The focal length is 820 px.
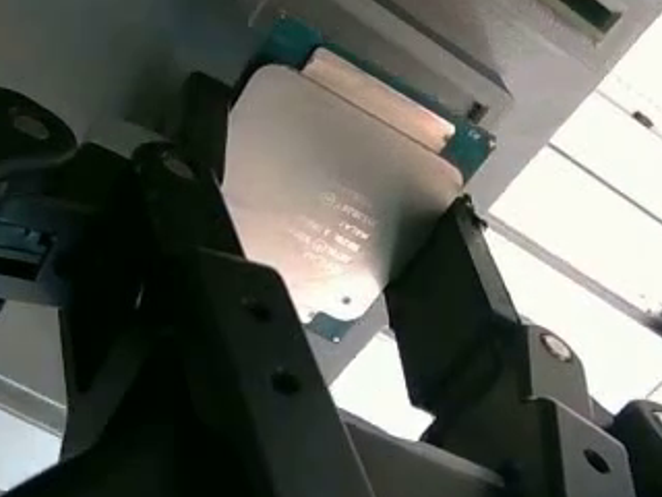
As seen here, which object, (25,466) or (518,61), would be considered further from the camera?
(25,466)

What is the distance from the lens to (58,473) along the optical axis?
69mm

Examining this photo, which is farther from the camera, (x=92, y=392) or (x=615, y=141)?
(x=615, y=141)

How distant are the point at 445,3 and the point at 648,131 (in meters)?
0.060

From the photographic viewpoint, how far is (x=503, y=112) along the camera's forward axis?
0.167 m

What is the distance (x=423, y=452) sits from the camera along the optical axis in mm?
91

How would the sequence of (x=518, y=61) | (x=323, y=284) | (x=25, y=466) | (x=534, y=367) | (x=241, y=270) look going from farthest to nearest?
(x=25, y=466), (x=518, y=61), (x=323, y=284), (x=534, y=367), (x=241, y=270)

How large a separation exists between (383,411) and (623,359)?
0.065 meters

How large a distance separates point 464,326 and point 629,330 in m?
0.105

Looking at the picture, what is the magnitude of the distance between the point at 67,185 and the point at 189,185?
0.016 meters

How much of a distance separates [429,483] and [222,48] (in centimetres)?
11.1

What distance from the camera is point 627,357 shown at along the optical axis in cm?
22.3

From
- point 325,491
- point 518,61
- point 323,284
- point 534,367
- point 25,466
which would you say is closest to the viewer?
point 325,491

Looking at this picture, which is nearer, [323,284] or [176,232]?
[176,232]

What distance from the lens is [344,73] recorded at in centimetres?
13.5

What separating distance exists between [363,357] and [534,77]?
8.5cm

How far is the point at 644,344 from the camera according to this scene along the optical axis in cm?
22.2

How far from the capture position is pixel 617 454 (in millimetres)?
99

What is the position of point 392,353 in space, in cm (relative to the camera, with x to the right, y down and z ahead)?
(1.6, 2.7, 21.9)

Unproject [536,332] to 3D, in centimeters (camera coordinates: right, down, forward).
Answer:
(3.0, 1.2, 12.3)

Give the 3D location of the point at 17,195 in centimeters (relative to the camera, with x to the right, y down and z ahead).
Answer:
(-3.8, -0.6, 9.7)

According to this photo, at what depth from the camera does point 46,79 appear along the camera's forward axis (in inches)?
6.69

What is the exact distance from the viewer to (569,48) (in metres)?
0.150
